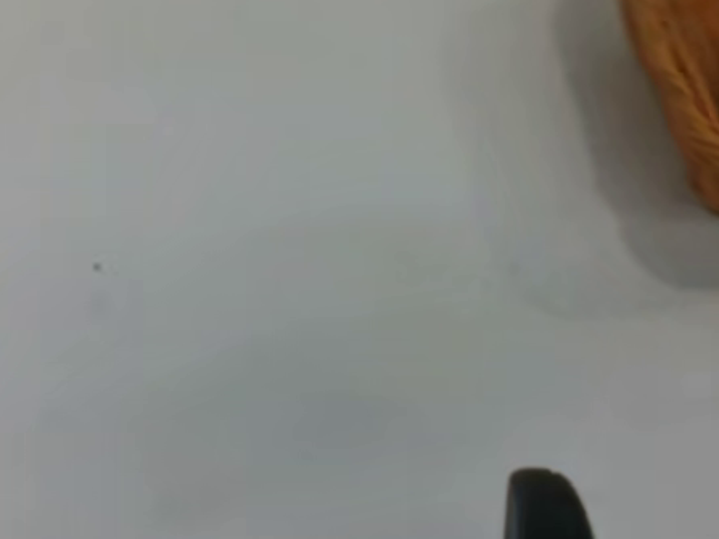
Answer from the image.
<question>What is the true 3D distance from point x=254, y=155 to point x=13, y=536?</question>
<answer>The distance separating point x=254, y=155 and point x=13, y=536 is roughly 21.9 centimeters.</answer>
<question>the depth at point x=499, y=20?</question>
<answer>The distance between the lens and point x=499, y=20 is 56.3 centimeters.</answer>
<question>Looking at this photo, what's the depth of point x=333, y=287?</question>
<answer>The z-distance from the camera to point x=333, y=287 is 46.8 centimeters.</answer>
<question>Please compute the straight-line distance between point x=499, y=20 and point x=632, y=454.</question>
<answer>The straight-line distance between point x=499, y=20 and point x=632, y=454 is 26.6 centimeters.</answer>
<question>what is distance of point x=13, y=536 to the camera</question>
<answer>From where the picture was taken, point x=13, y=536 is about 40.8 centimeters away.</answer>
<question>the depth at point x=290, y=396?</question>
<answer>The distance between the lens and point x=290, y=396 is 43.7 centimeters.</answer>
